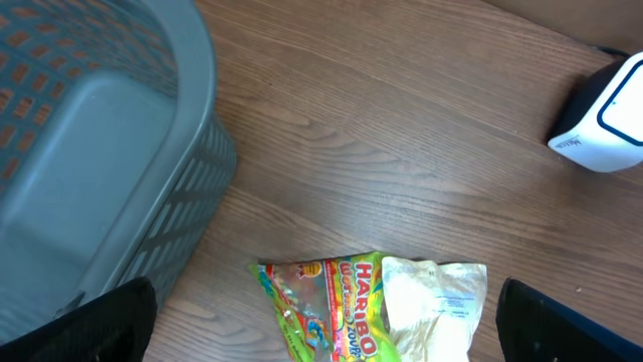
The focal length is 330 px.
Looking at the image, is the grey basket at 117,150 situated on the gripper's left or right?
Answer: left
Teleop check — nudging the hand 20 inches forward, would it still be short of the packet at 325,292? Return a boolean.
Answer: false
How far does the camera sit from the grey basket at 117,150?
Answer: 17.1 inches
